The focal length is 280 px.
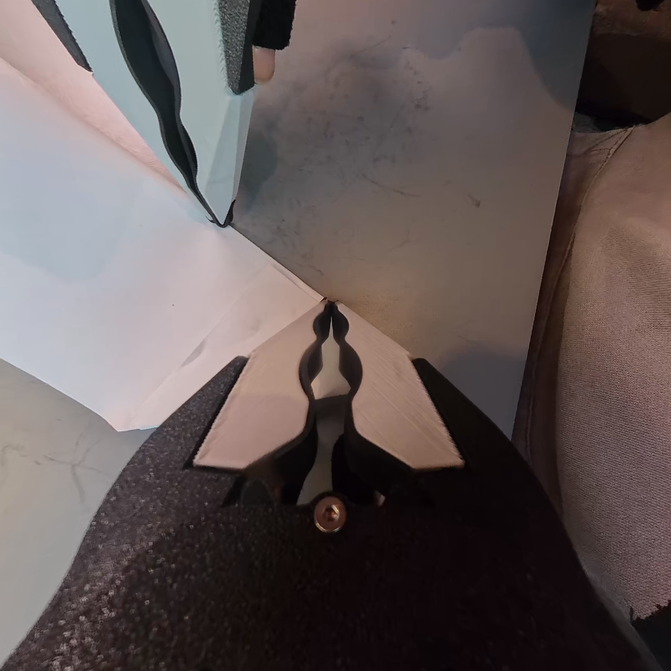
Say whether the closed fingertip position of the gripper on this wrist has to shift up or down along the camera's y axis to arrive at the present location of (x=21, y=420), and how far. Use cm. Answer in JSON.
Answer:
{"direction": "down", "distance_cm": 5.5}

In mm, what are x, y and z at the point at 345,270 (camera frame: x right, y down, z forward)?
(5, -37, 159)

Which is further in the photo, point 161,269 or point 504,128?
point 504,128

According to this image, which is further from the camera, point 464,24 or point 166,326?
point 464,24

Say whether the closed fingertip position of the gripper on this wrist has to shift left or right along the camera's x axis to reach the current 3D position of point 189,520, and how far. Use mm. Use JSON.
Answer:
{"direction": "left", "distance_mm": 28}

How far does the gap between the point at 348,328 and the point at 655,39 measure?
0.452m

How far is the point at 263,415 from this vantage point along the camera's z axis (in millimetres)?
76

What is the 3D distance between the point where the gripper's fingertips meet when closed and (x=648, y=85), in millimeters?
395

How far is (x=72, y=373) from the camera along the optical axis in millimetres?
140

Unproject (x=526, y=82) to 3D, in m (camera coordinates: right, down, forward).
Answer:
(0.127, -0.167, 0.186)

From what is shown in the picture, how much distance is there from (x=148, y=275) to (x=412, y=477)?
0.159 meters

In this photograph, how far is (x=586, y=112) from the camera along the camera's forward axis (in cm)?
27.7

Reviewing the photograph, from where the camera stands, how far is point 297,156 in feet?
0.547

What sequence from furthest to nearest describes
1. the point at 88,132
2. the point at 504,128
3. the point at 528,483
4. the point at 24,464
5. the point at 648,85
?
the point at 648,85 → the point at 504,128 → the point at 88,132 → the point at 24,464 → the point at 528,483

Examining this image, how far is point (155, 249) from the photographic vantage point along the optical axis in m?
0.152

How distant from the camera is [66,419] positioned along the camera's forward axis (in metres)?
0.137

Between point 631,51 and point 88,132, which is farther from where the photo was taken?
point 631,51

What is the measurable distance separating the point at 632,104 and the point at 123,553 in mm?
469

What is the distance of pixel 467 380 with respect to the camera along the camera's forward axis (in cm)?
15.5

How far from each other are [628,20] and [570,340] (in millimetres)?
383

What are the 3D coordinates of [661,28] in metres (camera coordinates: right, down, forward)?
(0.324, -0.306, 0.280)

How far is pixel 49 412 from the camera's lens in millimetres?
136

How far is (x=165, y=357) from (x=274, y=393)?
0.093 meters

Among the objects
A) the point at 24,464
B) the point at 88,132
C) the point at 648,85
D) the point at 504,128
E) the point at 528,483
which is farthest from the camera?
the point at 648,85

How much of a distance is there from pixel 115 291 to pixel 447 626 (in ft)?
0.593

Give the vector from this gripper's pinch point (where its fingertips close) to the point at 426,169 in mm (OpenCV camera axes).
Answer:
(55, -87, 19)

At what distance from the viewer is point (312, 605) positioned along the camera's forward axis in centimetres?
4.2
